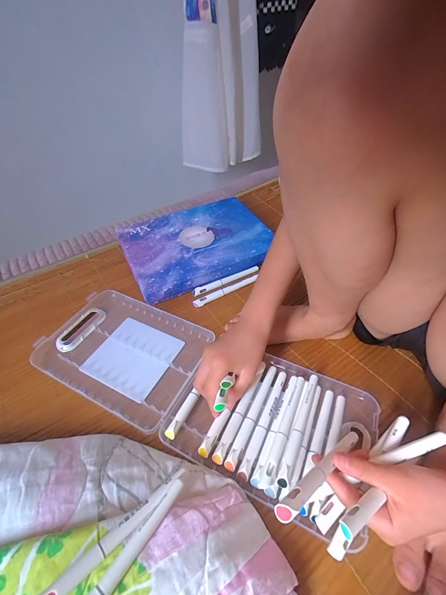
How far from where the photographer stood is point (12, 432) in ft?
1.029

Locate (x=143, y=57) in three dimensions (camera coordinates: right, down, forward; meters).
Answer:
(-0.159, -0.481, 0.539)

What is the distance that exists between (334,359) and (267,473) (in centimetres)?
18.8

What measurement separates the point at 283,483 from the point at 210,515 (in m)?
0.074

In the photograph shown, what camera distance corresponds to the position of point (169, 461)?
0.272 metres

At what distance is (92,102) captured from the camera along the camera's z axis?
0.499m

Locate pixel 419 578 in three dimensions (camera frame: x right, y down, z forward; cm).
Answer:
(16.1, 23.0, 22.1)

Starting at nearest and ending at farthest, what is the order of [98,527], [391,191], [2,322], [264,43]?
1. [391,191]
2. [98,527]
3. [2,322]
4. [264,43]

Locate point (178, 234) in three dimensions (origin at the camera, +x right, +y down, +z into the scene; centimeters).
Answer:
(-8.6, -12.0, 51.6)

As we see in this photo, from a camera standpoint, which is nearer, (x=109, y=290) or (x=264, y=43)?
(x=109, y=290)

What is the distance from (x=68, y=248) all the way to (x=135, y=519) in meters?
0.499

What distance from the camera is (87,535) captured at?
7.97 inches

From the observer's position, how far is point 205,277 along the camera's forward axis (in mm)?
461

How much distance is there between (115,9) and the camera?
35.9 centimetres

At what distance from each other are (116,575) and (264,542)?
0.114 metres

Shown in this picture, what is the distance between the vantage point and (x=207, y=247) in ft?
1.627

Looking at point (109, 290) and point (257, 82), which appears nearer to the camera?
point (109, 290)

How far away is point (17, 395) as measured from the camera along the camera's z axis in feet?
1.142

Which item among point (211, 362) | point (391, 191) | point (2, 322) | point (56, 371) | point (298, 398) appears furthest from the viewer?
point (2, 322)

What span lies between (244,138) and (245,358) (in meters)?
0.897

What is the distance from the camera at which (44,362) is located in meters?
0.379

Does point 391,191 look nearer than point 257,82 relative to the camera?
Yes

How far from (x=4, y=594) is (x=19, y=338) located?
0.310 meters
